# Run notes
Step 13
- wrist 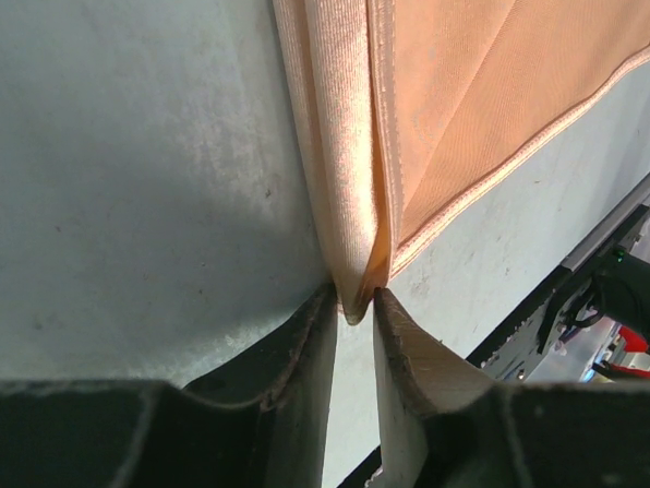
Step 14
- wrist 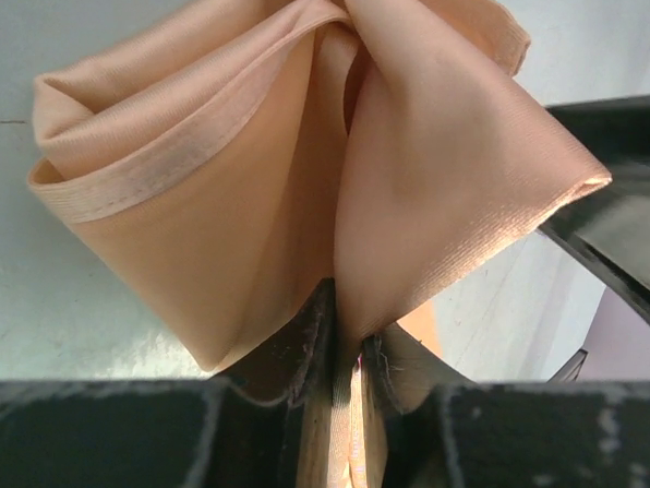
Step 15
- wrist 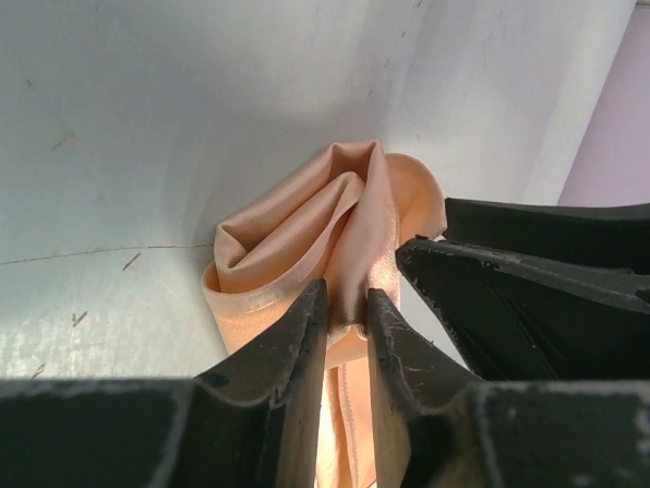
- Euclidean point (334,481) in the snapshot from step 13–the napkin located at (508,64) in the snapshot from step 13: 8 in.
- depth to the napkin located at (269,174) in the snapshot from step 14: 4 in.
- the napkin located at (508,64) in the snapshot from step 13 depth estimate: 6 in.
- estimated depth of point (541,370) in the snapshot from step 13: 19 in.
